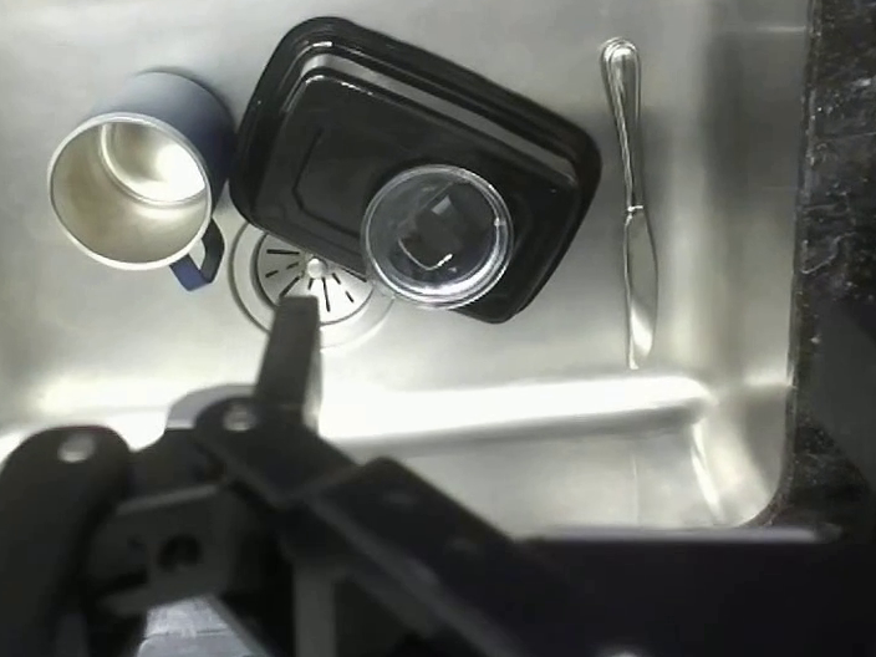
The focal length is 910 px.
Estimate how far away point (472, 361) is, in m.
0.641
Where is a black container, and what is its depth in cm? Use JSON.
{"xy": [407, 139], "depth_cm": 52.5}
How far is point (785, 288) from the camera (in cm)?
48.1
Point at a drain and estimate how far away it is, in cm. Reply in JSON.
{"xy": [281, 266], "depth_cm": 61.3}
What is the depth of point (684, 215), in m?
0.582
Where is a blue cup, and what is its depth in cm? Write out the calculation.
Pixel: (143, 171)
Endpoints: (121, 267), (156, 73)
Size in pixels = sqrt((156 - 121)^2 + (267 - 73)^2) = 197 px
Physical size: about 11.6 cm
Distance from the camera = focal length * physical size / size in pixels = 910 * 11.6 / 197 = 53.6 cm
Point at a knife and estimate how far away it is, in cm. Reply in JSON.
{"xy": [630, 167], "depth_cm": 57.8}
